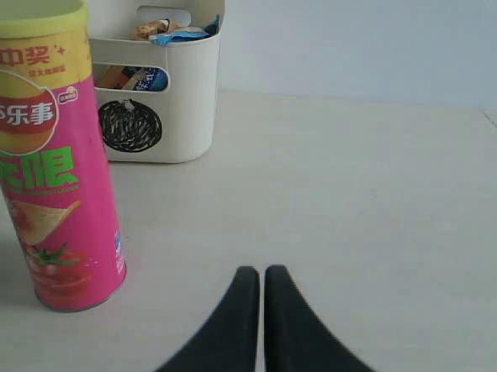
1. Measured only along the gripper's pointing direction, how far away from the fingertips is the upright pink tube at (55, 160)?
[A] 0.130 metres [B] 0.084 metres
[A] 0.130 metres
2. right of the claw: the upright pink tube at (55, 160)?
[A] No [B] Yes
[A] No
